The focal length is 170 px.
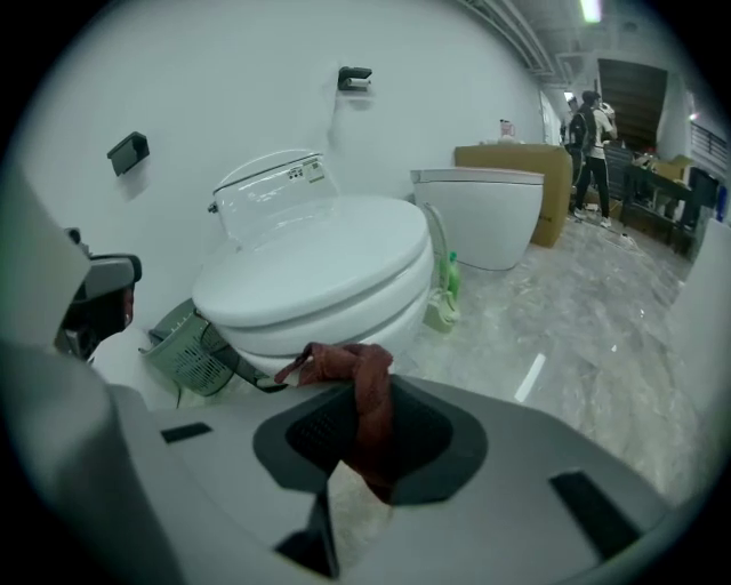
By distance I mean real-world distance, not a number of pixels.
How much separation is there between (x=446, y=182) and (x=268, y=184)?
762 millimetres

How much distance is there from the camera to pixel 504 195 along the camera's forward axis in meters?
0.551

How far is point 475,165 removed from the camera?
0.996m

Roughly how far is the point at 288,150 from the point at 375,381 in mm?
655

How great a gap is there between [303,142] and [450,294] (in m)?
0.951

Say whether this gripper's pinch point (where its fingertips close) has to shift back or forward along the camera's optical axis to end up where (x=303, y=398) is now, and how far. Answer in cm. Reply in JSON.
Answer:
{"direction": "back", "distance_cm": 3.2}

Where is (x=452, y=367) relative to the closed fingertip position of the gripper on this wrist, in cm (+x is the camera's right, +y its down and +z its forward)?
(24.6, 17.7, 36.3)

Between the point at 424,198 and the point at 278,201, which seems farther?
the point at 424,198

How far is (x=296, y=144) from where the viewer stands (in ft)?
2.110

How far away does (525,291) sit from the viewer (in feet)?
2.103

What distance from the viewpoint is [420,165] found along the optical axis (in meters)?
1.019

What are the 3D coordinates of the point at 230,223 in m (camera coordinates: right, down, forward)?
(-0.420, -0.199, 0.406)

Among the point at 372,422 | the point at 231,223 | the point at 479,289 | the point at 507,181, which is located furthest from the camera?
the point at 479,289

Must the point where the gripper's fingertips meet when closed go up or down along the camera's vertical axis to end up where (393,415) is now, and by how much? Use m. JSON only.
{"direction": "down", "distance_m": 0.024}

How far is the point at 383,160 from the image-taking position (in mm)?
890

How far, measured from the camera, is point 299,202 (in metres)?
0.494

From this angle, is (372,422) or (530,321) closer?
(372,422)

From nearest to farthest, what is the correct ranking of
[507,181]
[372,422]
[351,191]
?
[372,422]
[507,181]
[351,191]

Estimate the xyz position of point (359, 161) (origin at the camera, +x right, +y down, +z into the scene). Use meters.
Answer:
(-0.077, -0.718, 0.832)

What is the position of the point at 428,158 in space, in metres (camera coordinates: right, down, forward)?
(0.394, -0.939, 1.021)

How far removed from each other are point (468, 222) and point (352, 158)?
27.56 inches

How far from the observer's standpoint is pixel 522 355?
1.416 feet

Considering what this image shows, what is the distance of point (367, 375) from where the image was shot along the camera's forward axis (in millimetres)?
92

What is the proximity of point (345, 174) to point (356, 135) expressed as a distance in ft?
0.767

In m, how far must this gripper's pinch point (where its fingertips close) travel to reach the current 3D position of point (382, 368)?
0.021

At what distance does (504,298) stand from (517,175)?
507mm
